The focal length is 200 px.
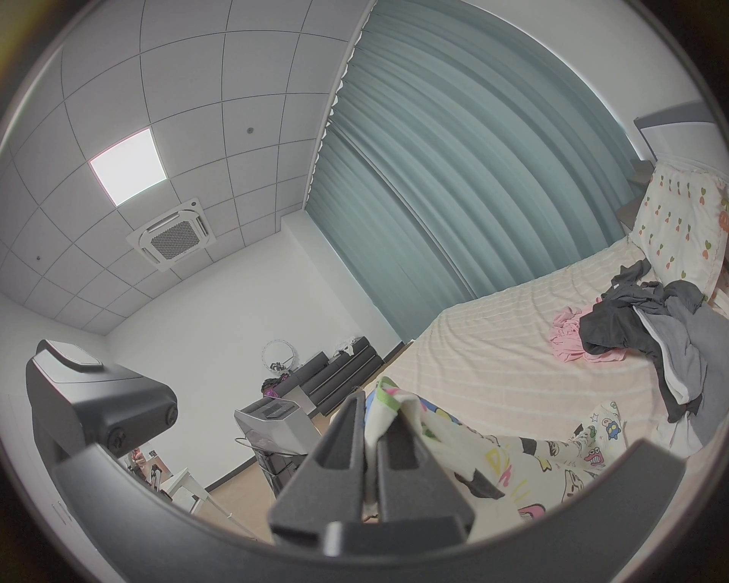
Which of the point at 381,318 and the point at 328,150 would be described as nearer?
the point at 328,150

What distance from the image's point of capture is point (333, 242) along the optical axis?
3.162 m

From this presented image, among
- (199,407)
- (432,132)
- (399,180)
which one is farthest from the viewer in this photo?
(199,407)

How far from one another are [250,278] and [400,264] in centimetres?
238.4

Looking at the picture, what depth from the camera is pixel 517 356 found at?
2.134 feet

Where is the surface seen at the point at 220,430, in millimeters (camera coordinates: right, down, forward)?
(-2124, 2041, 2107)

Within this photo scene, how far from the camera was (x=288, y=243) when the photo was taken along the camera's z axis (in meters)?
3.333

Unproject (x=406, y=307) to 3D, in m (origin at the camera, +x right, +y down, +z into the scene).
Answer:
(0.580, 0.216, 2.627)

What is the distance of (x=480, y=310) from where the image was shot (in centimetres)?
129.1

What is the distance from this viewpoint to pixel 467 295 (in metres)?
1.786

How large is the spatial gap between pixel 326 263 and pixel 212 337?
2142mm

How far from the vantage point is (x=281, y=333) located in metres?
2.867

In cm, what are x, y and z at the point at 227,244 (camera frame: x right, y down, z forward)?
(-214.6, -74.6, 266.6)

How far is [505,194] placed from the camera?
1111mm

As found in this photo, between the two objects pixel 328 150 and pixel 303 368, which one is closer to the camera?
pixel 328 150

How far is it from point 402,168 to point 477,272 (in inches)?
45.68

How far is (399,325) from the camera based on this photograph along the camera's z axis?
9.739ft

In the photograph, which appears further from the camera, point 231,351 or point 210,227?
point 231,351

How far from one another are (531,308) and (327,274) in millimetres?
2712

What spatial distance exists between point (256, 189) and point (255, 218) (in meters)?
0.573

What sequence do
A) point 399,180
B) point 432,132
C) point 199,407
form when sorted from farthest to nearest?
point 199,407 > point 399,180 > point 432,132

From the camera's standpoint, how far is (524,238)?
1160mm

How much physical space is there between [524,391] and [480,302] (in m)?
1.036
